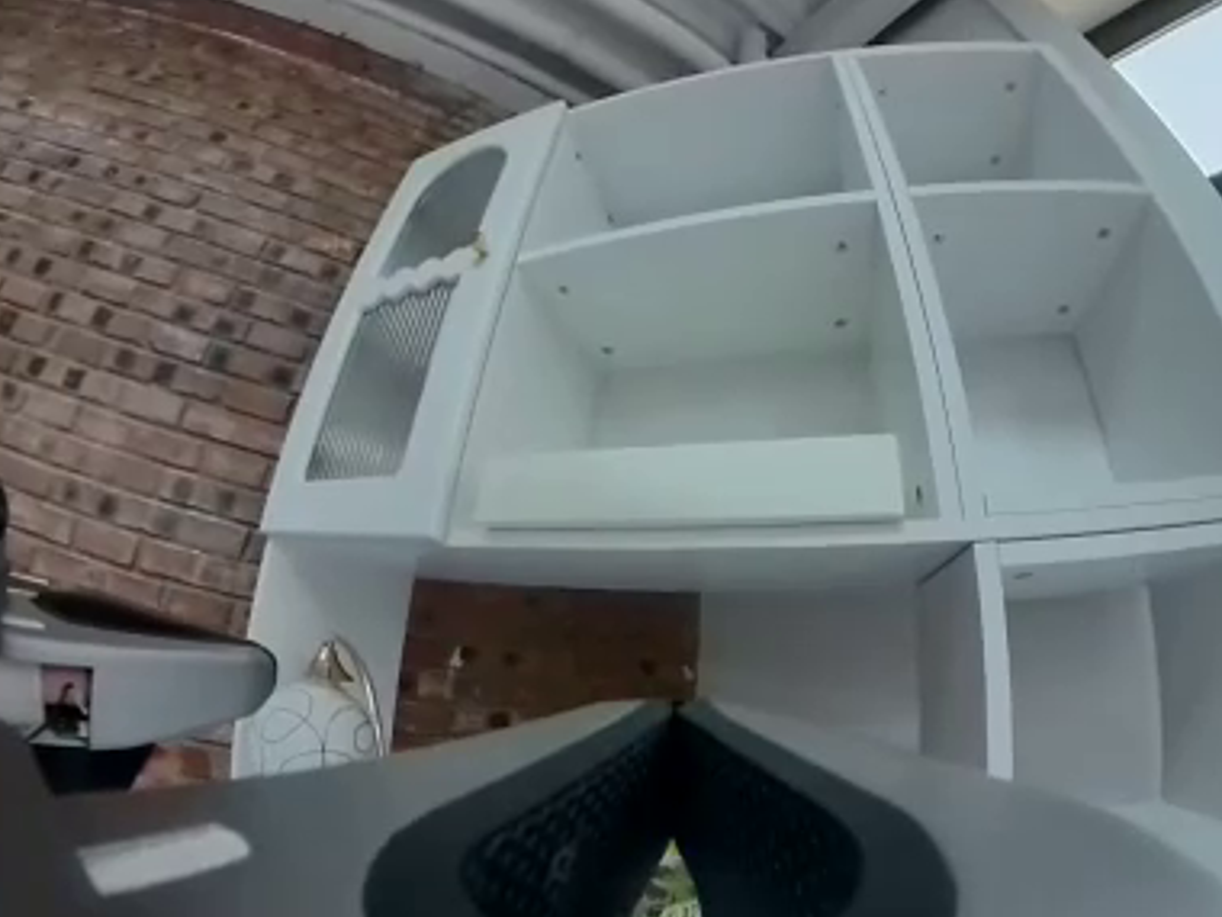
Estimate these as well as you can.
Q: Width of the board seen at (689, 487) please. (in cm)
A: Just about 6.0 centimeters.
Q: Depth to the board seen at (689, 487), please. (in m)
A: It's 0.337 meters away.
